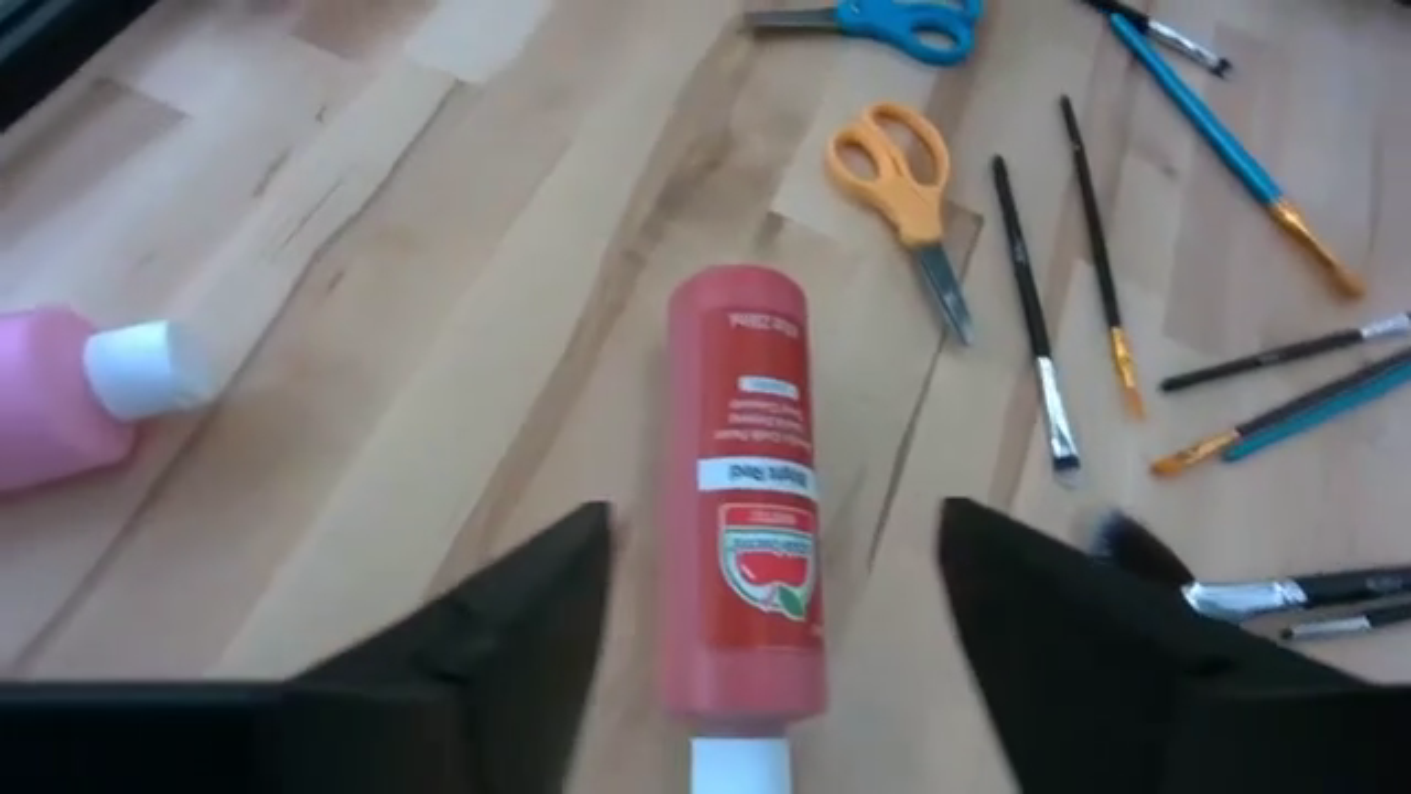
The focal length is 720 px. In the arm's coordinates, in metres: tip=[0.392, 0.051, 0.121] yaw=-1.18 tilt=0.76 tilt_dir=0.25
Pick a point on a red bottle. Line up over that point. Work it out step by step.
Red bottle: pixel (746, 497)
Where the gripper would land: (708, 604)
Offset right in the picture ≈ 0.010 m
Offset up in the picture ≈ 0.029 m
Picture right, in the arm's axes = (cos(yaw), sin(yaw)) = (cos(-1.18), sin(-1.18)) = (0.381, -0.925)
Picture up, in the arm's axes = (-sin(yaw), cos(yaw)) = (0.925, 0.381)
Move = offset right × picture right + offset up × picture up = 0.010 × (0.381, -0.925) + 0.029 × (0.925, 0.381) = (0.031, 0.002) m
Goal = tip + move = (0.392, 0.051) + (0.031, 0.002) = (0.423, 0.053) m
Distance to move = √(0.031² + 0.002²) = 0.031 m
Lined up before moving (within 0.02 m)? 0.031 ≥ 0.02, so no
